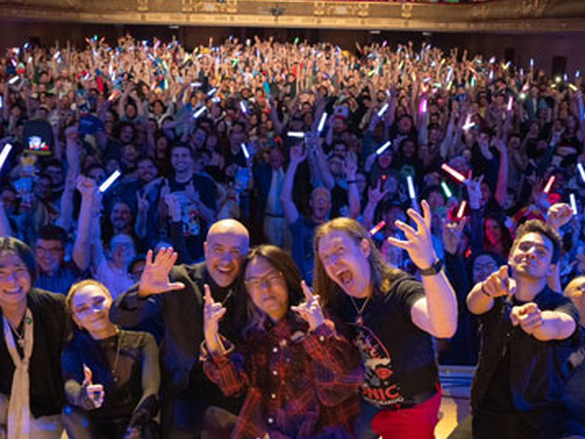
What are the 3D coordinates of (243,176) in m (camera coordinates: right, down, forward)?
(-0.42, -0.36, 5.38)

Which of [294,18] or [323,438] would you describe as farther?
[294,18]

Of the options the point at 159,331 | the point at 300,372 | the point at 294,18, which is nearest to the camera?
the point at 300,372

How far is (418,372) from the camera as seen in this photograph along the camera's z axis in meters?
2.57

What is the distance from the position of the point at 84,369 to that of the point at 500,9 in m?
18.0

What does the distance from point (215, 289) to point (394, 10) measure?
2033 cm

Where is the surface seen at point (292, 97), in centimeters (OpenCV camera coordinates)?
(1, -192, 992)

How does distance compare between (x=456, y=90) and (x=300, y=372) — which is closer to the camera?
(x=300, y=372)

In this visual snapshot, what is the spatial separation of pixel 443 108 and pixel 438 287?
22.1ft

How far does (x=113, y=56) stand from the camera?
50.0 ft

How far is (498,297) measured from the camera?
2660 millimetres

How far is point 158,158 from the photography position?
5.69m

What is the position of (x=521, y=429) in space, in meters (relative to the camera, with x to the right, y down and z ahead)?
(1.01, 0.93, 2.61)

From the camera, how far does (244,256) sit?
2722 mm

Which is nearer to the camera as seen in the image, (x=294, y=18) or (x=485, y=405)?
(x=485, y=405)

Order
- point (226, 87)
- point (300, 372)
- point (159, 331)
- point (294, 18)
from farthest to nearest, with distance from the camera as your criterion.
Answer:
1. point (294, 18)
2. point (226, 87)
3. point (159, 331)
4. point (300, 372)

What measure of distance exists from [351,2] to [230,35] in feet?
21.4

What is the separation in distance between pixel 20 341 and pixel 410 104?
774 cm

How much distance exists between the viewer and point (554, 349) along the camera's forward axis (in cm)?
252

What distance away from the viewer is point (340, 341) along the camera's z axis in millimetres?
2458

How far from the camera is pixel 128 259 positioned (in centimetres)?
389

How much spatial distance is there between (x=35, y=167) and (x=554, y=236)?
13.0 feet

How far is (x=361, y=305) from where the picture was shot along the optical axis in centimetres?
257
